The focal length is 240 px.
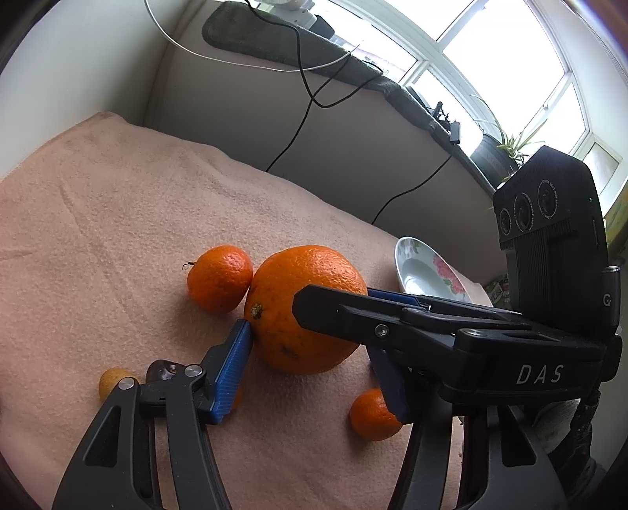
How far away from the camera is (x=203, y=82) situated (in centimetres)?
27.6

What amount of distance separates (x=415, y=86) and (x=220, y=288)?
4.287ft

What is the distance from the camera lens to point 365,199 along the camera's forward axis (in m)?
0.458

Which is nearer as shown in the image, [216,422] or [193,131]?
[216,422]

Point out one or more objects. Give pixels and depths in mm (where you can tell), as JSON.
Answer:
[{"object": "dark fruit", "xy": [163, 370], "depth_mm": 85}, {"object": "mandarin", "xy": [219, 277], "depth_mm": 118}, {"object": "small yellow fruit", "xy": [110, 382]}]

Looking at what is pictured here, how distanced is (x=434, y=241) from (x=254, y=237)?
524 millimetres

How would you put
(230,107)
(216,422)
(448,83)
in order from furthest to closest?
(448,83)
(230,107)
(216,422)

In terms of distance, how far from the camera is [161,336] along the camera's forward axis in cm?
10.9

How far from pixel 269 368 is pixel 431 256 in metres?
0.277

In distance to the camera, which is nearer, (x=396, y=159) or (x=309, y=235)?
(x=309, y=235)

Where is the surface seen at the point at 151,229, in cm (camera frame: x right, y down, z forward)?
(-11.1, -2.2, 14.3)

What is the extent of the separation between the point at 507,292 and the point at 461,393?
964 millimetres

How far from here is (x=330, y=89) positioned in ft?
0.998

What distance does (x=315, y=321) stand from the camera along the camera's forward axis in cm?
9.1

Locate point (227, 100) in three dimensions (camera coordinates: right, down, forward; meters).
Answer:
(-0.129, -0.254, 0.304)

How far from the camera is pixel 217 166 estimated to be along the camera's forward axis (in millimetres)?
223

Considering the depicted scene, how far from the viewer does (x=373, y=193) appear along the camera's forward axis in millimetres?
447

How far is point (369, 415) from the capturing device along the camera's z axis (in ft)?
0.391
